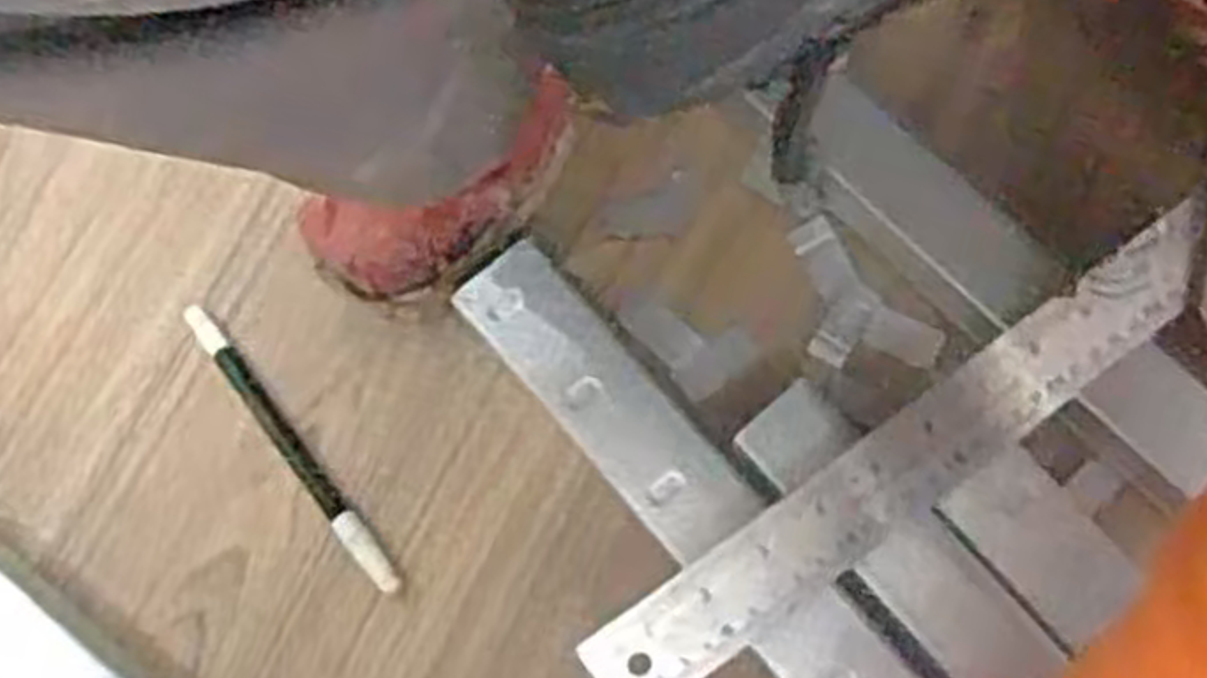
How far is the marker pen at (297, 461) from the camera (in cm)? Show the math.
Edge pixels: (187, 307), (398, 593)
Physical size parallel to the image plane ≈ 14.3 cm
Apparent size = √((398 - 187)² + (593 - 307)²) = 355 px
Focal length ≈ 1340 px
Distance = focal length × physical size / apparent size = 1340 × 14.3 / 355 = 54.0 cm
